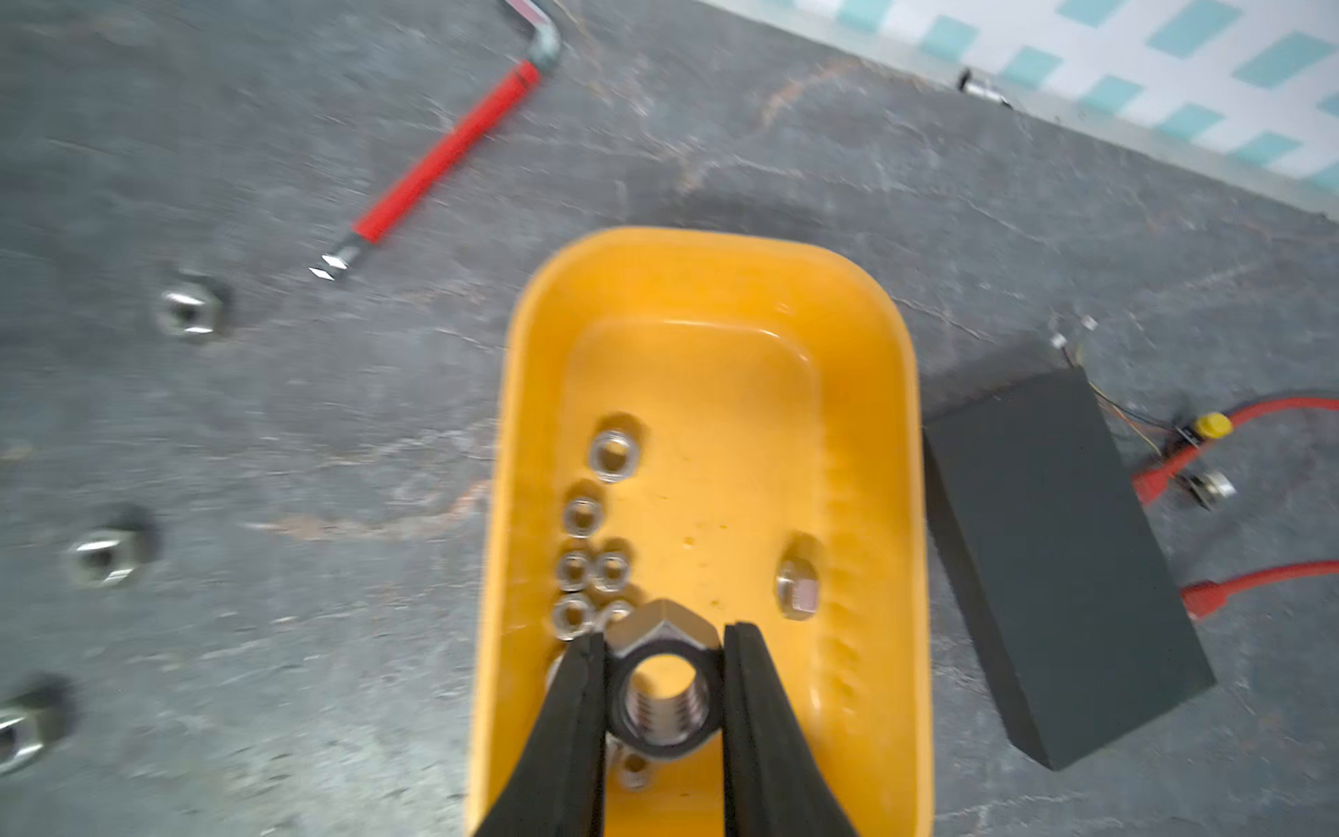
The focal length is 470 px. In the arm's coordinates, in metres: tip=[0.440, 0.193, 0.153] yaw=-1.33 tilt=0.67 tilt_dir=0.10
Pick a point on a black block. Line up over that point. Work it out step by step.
Black block: pixel (1050, 552)
Where the gripper would land: (631, 583)
Error right in the picture ≈ 0.209 m
Error up in the picture ≈ 0.015 m
Picture right, in the arm's axes = (cos(yaw), sin(yaw)) = (cos(-1.33), sin(-1.33)) = (0.238, -0.971)
Picture up, in the arm's axes = (-sin(yaw), cos(yaw)) = (0.971, 0.238)
Move = error right × picture right + error up × picture up = 0.209 × (0.238, -0.971) + 0.015 × (0.971, 0.238) = (0.064, -0.199) m
Goal = tip + move = (0.440, 0.193) + (0.064, -0.199) = (0.504, -0.006) m
Length of the move = √(0.064² + (-0.199)²) = 0.209 m
Already lined up (within 0.02 m)? 0.209 ≥ 0.02, so no
